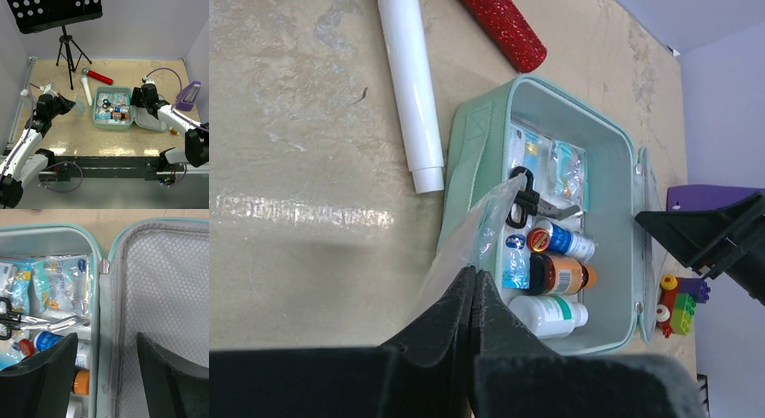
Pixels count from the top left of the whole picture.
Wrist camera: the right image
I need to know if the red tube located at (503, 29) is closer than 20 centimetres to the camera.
no
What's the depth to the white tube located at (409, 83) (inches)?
11.9 inches
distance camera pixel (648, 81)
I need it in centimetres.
69.1 centimetres
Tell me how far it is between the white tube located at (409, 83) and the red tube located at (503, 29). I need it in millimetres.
149 millimetres
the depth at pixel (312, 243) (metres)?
0.265 metres
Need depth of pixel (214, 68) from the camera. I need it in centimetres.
23.7 centimetres
